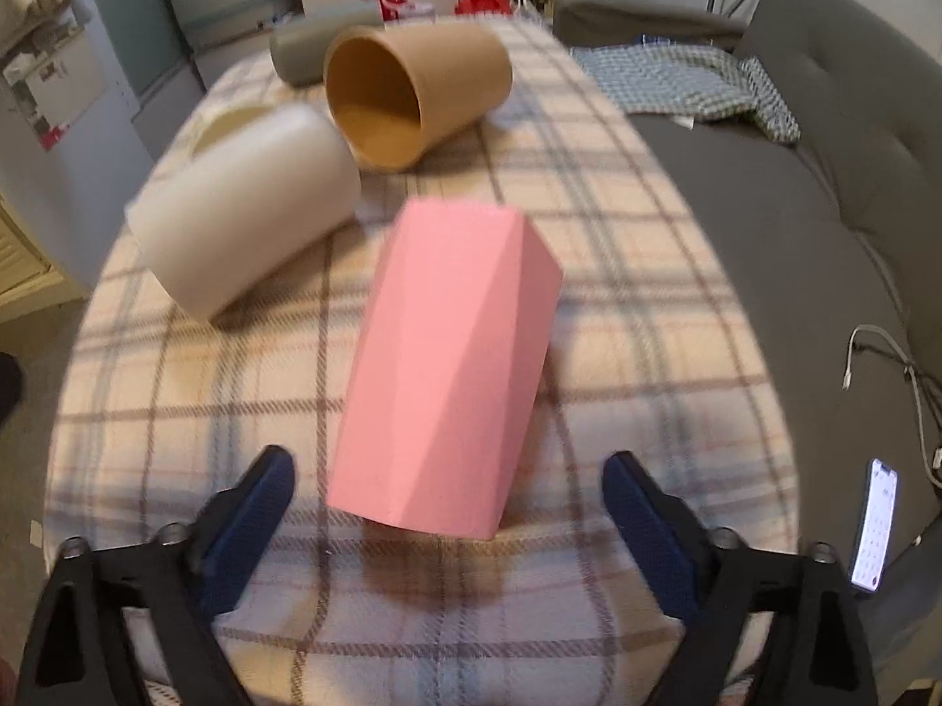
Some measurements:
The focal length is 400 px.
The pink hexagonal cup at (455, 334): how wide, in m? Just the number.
0.053

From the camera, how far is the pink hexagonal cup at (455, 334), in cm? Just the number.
10.6

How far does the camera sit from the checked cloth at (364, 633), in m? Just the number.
0.113

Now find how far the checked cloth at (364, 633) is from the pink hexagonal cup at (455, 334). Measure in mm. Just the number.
110

